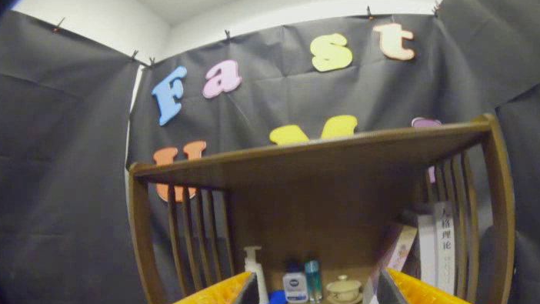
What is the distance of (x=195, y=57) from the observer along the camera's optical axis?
50.41 inches

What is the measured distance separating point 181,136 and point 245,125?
342 mm

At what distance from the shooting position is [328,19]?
1.106 metres

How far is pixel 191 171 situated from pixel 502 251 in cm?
45.7

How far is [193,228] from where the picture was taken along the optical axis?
537mm

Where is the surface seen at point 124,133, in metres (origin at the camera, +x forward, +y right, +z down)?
(1.175, -0.805, -0.133)

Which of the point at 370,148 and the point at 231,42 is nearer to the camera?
the point at 370,148

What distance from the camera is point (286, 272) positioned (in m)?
0.546

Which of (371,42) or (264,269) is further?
(371,42)

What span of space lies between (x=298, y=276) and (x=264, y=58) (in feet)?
3.418

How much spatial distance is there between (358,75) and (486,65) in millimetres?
562

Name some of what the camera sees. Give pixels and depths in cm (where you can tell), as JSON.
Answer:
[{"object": "wooden shelf", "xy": [310, 155], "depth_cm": 31.0}, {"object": "white pump bottle", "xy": [263, 290]}, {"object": "saucer", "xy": [348, 303], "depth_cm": 43.9}]

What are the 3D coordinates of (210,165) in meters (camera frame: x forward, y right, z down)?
(0.333, -0.082, 0.019)

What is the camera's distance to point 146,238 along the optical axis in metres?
0.365

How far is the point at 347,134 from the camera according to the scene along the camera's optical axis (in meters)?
0.861

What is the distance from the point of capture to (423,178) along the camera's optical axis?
508 mm

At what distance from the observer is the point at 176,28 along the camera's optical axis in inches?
86.63

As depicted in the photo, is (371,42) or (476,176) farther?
(371,42)
